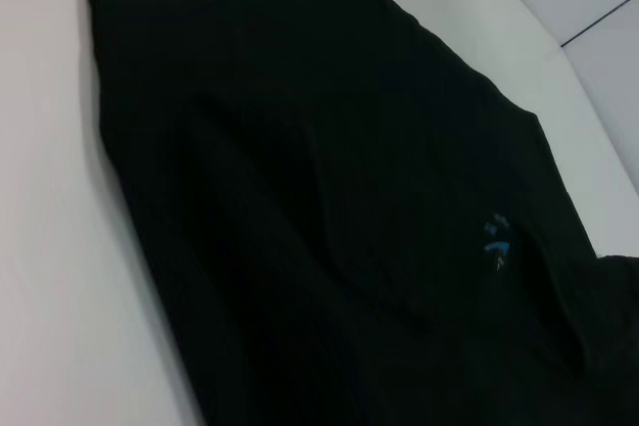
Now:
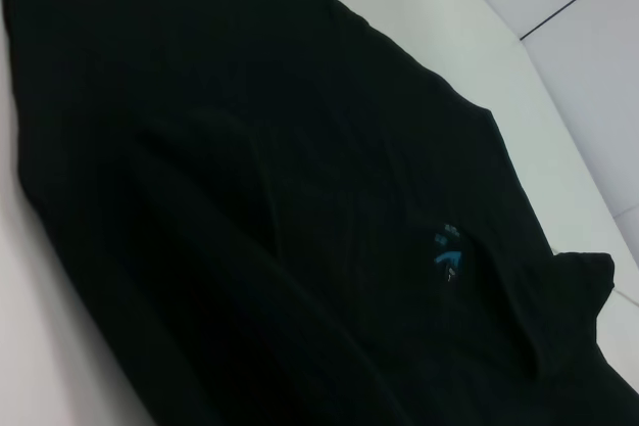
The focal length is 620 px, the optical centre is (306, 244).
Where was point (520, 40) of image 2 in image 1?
[560, 47]
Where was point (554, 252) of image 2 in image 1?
[597, 257]
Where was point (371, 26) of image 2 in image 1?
[421, 25]
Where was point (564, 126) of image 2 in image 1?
[605, 134]
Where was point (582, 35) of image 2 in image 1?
[624, 43]
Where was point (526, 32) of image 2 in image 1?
[567, 39]
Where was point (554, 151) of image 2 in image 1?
[596, 158]
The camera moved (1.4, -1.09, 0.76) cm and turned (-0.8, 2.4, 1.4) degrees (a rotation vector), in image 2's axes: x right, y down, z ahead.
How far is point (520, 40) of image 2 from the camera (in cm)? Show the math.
Match in image 1: (560, 47)
Lens distortion: small
With the camera's turn undone = (560, 47) rotated by (0.8, -2.4, -1.4) degrees = (526, 35)
Parallax in x = 526 - 520 = 6 px, too small to triangulate
Depth by eye ≈ 105.7 cm
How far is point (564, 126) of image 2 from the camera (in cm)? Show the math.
Match in image 1: (605, 134)
Lens distortion: small
With the camera's turn undone = (605, 134) rotated by (0.8, -2.4, -1.4) degrees = (572, 120)
Parallax in x = 572 - 564 = 8 px, too small to triangulate
Depth by eye ≈ 97.2 cm
